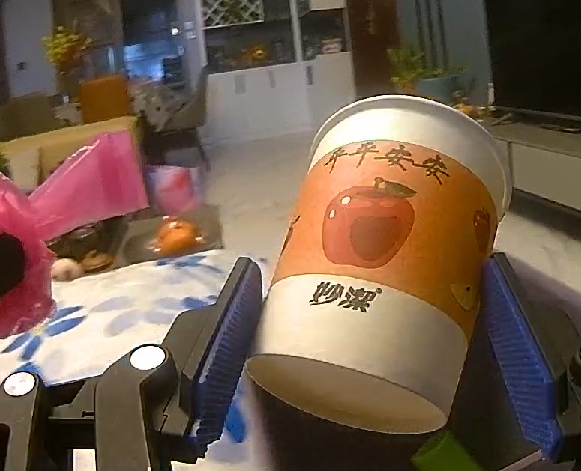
From this vantage point, how far off is the paper cup @ (387, 256)?
(1) 25.5 cm
(2) 16.4 cm
(3) 10.5 cm
-> 3
From this vantage point, how far off is the surface at (30, 160)?
(1) 192.7 cm
(2) 404.5 cm
(3) 849.3 cm
-> 1
From this vantage point, how far off is the surface at (199, 57)?
(1) 454.3 cm
(2) 233.2 cm
-> 1
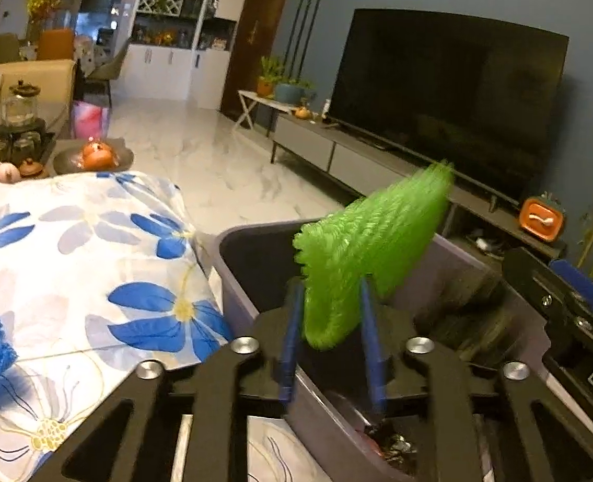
From this vantage point, how far off is the flowered tablecloth @ (76, 252)?
(1) 18.9 cm
(2) 36.4 cm
(3) 9.8 cm
(4) 5.1 cm
-> 1
From this vantage point, how far off is the grey trash bin @ (254, 284)?
(1) 45.1 cm
(2) 25.7 cm
(3) 79.1 cm
-> 2
From this vantage point, how far off is the surface at (322, 9)?
(1) 442.6 cm
(2) 910.0 cm
(3) 215.3 cm
(4) 104.7 cm
-> 3
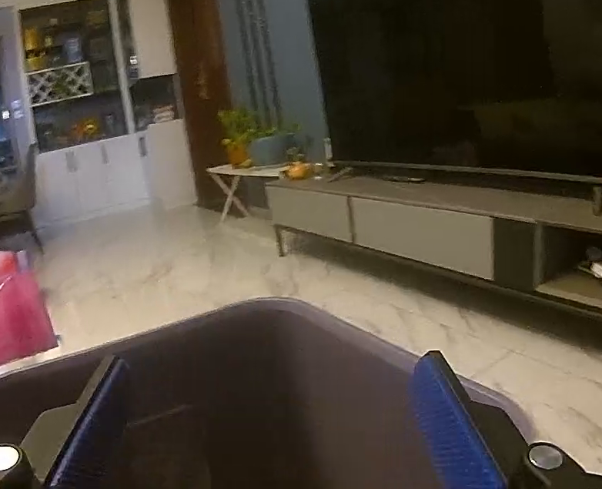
From this vantage point, how far off is the surface at (404, 41)?
(1) 161.3 cm
(2) 241.3 cm
(3) 361.2 cm
-> 1
From this vantage point, how far off is the bin @ (273, 342)?
(1) 133.1 cm
(2) 31.4 cm
(3) 64.7 cm
(4) 15.3 cm
-> 2
From this vantage point, how far off is the surface at (512, 193)?
(1) 259.8 cm
(2) 920.3 cm
(3) 489.0 cm
(4) 138.0 cm
-> 4
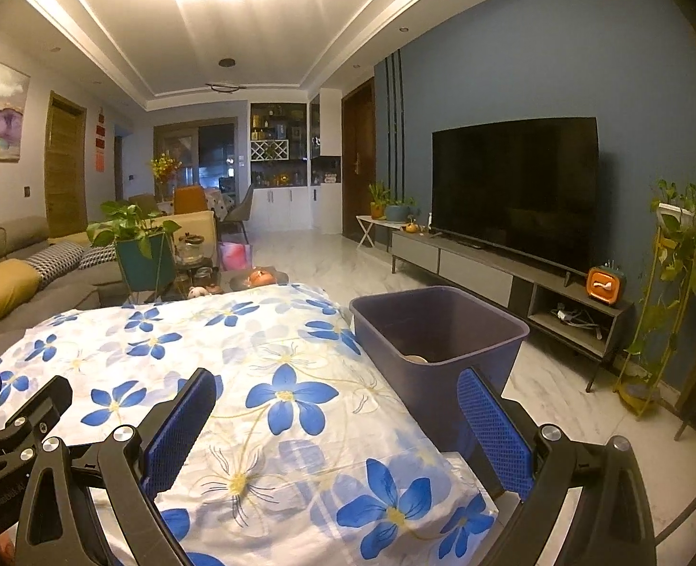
From this vantage point, how far off is the TV @ (513, 192)?
(1) 153.9 cm
(2) 279.9 cm
-> 1
From this vantage point, how far off is the dark purple bin @ (436, 331)?
(1) 5.5 cm
(2) 11.9 cm
(3) 26.0 cm
(4) 56.5 cm
-> 4
From this vantage point, how far off is the surface at (380, 400)?
(1) 214.3 cm
(2) 32.1 cm
(3) 113.8 cm
(4) 60.5 cm
-> 2
